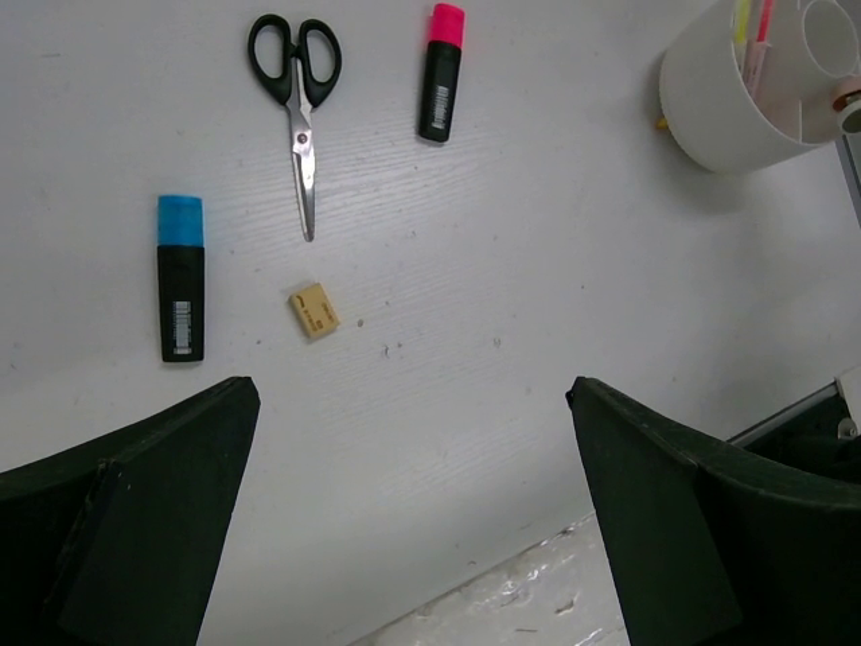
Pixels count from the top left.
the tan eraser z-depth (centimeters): 35.4
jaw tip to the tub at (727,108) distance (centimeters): 40.3
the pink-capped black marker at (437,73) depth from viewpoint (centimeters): 39.5
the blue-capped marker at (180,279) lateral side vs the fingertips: left
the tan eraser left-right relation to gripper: left
